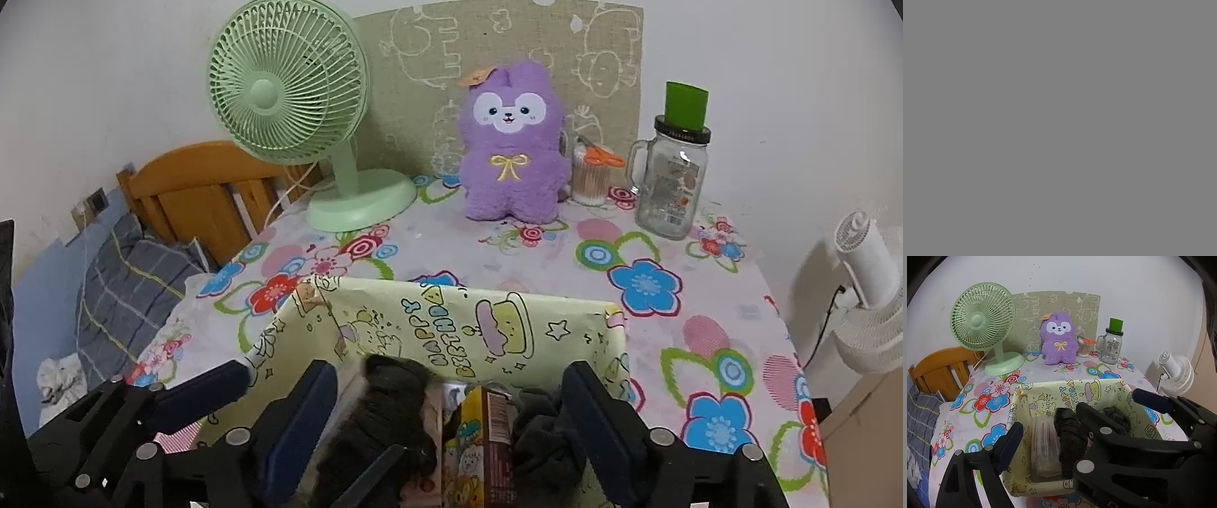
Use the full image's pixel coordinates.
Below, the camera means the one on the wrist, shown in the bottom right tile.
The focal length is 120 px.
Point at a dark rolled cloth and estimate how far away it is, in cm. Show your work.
Pixel: (1069, 434)
Edges: (1059, 443), (1087, 439)
Size in pixels = √((1087 − 1059)² + (443 − 439)²) = 28 px
Real size ≈ 3.5 cm
Distance from the camera = focal length × real size ÷ size in pixels = 120 × 3.5 ÷ 28 = 15.0 cm
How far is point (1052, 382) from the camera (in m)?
0.191
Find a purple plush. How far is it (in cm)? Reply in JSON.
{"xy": [1059, 341], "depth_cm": 39.4}
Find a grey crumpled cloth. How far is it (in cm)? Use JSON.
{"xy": [1116, 417], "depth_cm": 17.5}
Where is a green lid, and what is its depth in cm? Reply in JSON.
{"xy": [1116, 325], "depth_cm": 35.8}
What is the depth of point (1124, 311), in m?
0.428
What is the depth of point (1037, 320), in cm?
43.5
